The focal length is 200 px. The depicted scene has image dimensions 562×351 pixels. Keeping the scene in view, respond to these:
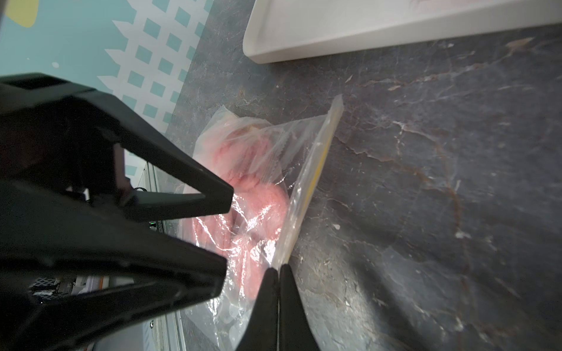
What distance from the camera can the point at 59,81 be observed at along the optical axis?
0.085 metres

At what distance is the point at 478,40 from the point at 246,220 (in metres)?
0.171

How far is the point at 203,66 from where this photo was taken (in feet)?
1.275

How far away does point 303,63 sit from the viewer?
0.181 meters

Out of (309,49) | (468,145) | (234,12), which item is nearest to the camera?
(468,145)

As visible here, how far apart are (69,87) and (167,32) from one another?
0.521 m

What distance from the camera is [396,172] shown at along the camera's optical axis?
0.110 metres

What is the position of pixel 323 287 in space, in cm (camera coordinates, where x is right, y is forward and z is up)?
(2.6, 12.6, -6.4)

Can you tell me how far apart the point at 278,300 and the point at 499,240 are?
8.8cm

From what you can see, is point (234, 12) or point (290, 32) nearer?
point (290, 32)

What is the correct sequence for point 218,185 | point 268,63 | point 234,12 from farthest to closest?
point 234,12, point 268,63, point 218,185

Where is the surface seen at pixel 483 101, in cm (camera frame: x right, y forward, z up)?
(9.1, 9.1, 3.1)

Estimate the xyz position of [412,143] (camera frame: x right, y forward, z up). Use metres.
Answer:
(0.070, 0.107, 0.016)

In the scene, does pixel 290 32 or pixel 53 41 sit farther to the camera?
pixel 53 41

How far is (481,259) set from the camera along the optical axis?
83 millimetres

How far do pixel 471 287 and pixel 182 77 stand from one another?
0.643 m

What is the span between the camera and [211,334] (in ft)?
0.636

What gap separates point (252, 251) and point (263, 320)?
0.093 meters

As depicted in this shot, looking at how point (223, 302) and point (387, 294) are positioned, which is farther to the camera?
point (223, 302)

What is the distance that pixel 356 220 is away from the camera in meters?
0.120

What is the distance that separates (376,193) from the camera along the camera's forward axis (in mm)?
115

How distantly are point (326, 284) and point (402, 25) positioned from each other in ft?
0.480

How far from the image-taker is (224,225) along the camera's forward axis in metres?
0.179
